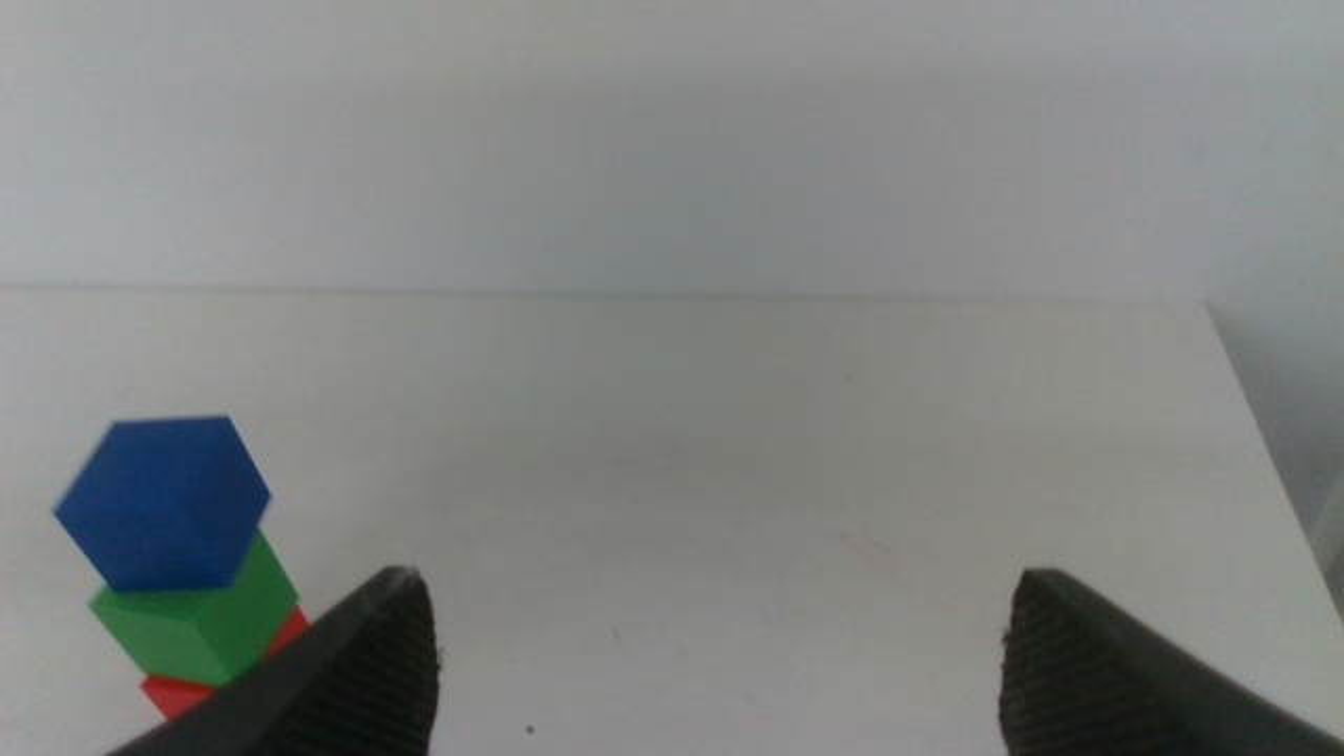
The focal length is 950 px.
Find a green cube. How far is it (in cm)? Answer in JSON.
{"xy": [194, 637], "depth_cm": 37.5}
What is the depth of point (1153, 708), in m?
0.086
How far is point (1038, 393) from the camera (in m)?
0.572
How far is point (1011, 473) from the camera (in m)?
0.527
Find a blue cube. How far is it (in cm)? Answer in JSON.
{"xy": [160, 507], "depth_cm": 35.8}
